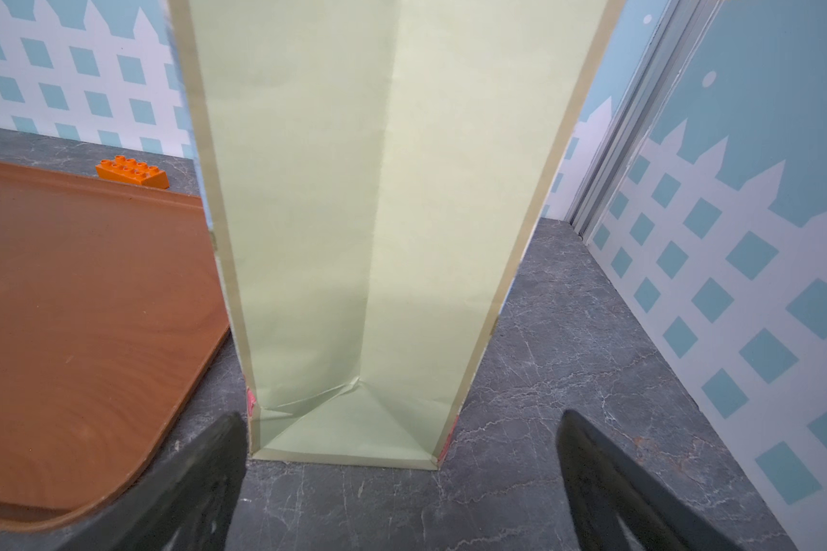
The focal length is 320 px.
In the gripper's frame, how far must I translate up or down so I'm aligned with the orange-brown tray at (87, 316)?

down 0.056 meters

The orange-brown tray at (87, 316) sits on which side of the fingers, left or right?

left

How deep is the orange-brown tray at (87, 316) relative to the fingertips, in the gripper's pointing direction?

0.127 meters

